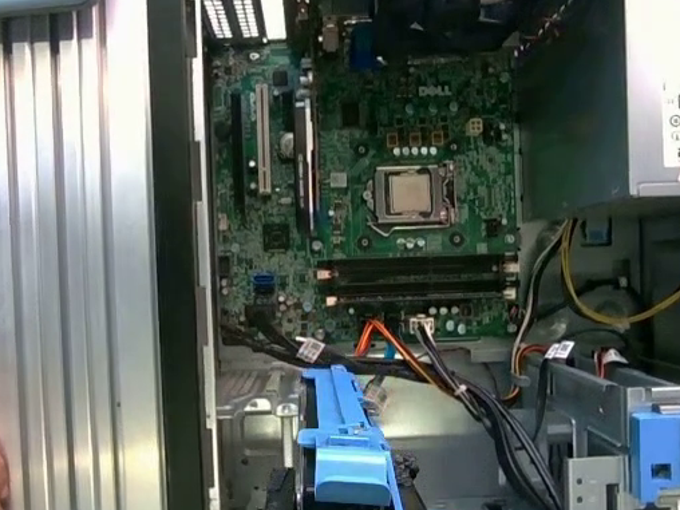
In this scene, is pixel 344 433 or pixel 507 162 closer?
pixel 344 433

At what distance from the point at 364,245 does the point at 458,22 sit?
0.173 meters

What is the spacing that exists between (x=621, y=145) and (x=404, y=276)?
178 mm

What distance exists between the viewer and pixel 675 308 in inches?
16.04

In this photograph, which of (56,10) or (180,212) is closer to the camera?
(180,212)

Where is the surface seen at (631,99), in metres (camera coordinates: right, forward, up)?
(0.160, 0.303, 0.085)

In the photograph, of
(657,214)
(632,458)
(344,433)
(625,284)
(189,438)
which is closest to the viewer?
(344,433)

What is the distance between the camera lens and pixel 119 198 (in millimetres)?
438

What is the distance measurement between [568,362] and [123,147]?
1.253 feet

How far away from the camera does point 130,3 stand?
1.460 feet

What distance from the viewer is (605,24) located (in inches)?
12.74

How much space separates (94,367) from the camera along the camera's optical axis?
431mm

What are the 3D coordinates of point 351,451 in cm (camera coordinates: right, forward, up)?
(0.3, 12.8, -4.8)

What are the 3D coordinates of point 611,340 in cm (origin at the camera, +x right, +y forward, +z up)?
(22.1, 43.8, -7.0)

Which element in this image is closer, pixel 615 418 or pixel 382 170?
pixel 615 418

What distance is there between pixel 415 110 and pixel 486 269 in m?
0.141

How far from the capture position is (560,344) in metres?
0.376

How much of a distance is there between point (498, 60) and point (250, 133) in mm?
210

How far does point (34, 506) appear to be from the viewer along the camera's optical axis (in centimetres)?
42.4

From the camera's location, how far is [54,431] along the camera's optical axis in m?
0.427

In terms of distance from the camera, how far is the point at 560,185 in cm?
38.4

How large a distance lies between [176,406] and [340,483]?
6.80 inches

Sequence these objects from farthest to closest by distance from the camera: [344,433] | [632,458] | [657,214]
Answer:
[657,214] → [632,458] → [344,433]
